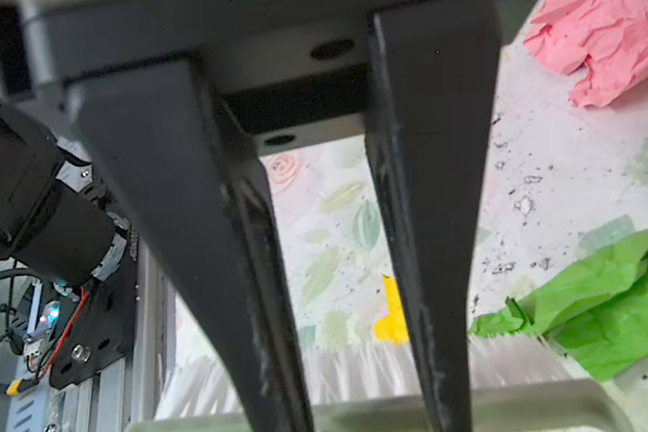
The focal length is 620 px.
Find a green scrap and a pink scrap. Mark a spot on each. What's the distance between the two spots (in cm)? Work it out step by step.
Green scrap: at (614, 304), depth: about 27.1 cm
Pink scrap: at (614, 17), depth: about 33.5 cm
Difference across the image: about 14.0 cm
Depth difference = 33.5 - 27.1 = 6.4 cm
Straight-line distance = sqrt(difference across the image^2 + depth difference^2) = sqrt(14.0^2 + 6.4^2) = 15.4 cm
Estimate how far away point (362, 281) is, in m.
0.36
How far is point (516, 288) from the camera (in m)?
0.31
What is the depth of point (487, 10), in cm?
9.5
